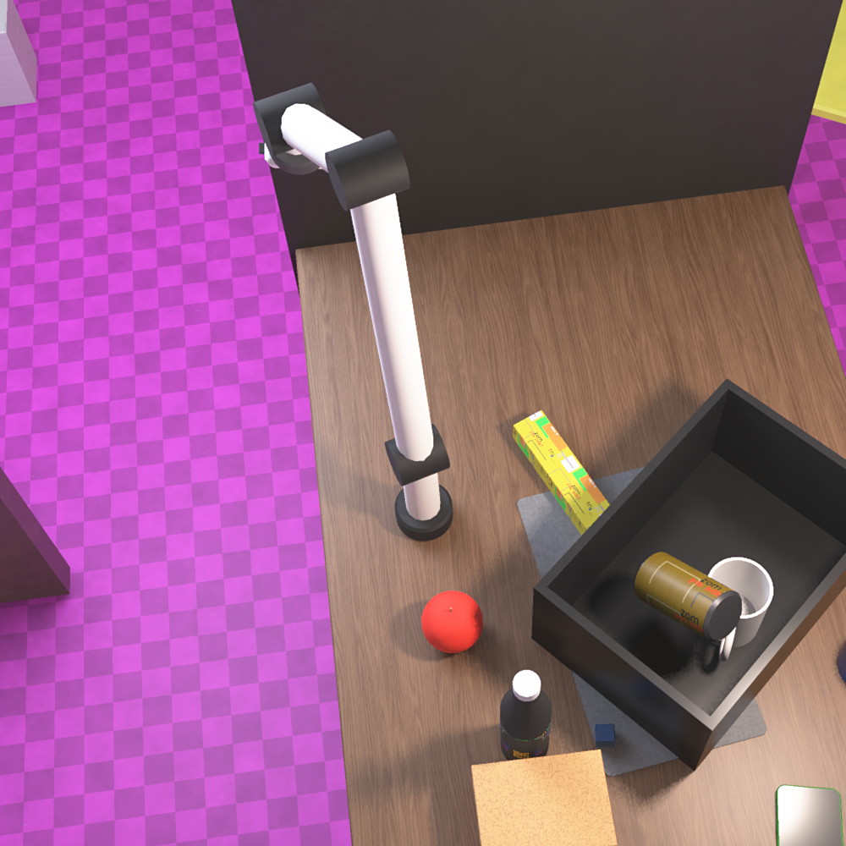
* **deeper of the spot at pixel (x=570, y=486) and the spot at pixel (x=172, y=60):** the spot at pixel (x=172, y=60)
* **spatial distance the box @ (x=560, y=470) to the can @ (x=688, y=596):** 0.3 m
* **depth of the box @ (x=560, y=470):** 1.9 m
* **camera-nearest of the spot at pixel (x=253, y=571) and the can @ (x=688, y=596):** the can @ (x=688, y=596)
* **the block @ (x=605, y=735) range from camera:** 1.7 m
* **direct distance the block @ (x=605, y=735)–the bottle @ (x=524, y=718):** 0.2 m
